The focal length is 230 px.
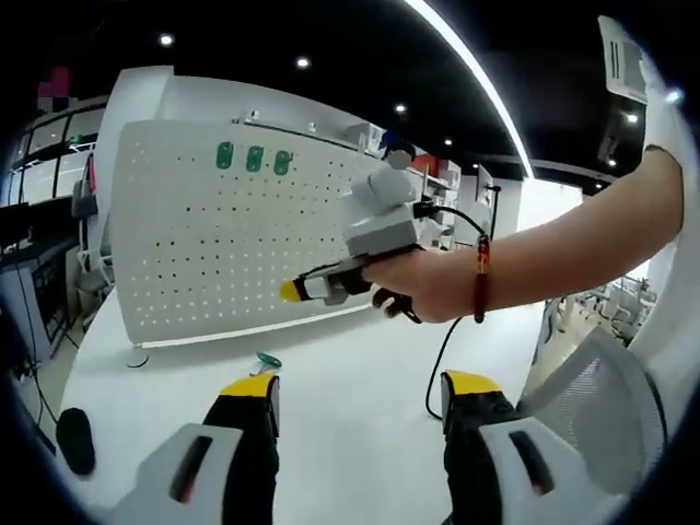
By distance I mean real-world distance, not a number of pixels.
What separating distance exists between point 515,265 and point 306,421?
10.81 inches

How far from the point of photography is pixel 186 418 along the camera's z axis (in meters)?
0.177

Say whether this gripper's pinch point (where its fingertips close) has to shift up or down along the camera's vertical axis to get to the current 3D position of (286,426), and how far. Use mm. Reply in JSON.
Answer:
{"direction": "down", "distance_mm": 136}

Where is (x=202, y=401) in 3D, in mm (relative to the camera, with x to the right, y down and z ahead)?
(-197, 173, 213)

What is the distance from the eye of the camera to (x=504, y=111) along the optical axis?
186.5 cm

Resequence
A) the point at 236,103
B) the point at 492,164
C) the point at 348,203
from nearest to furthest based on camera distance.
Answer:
the point at 348,203
the point at 236,103
the point at 492,164

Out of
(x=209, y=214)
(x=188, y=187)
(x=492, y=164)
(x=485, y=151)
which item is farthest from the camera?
(x=492, y=164)

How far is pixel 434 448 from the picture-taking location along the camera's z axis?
19.9 cm

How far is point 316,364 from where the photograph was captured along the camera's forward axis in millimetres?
349

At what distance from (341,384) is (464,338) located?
12.57 inches

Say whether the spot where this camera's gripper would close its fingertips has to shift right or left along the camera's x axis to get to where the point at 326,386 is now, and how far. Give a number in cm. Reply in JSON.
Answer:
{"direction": "left", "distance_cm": 3.9}

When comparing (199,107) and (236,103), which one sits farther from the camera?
(236,103)

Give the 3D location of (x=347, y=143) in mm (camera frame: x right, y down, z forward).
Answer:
(-99, -1506, 2516)

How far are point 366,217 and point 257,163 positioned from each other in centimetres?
25.0

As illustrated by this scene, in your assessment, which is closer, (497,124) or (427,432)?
(427,432)

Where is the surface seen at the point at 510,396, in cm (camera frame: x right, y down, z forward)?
(25.7, 21.3, 27.6)

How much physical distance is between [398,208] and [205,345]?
0.381m

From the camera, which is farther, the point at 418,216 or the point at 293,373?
the point at 293,373

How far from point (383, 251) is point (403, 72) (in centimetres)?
320.3

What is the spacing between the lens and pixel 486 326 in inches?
21.47

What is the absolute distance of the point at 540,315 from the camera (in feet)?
2.091

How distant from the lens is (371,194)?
18.6cm

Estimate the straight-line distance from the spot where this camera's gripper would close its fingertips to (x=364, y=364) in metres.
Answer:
0.266

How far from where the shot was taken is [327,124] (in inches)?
110.58

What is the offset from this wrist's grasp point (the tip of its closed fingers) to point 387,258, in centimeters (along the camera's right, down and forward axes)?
(3.1, -5.9, 7.8)

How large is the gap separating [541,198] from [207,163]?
20.506 feet

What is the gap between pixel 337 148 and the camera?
0.418m
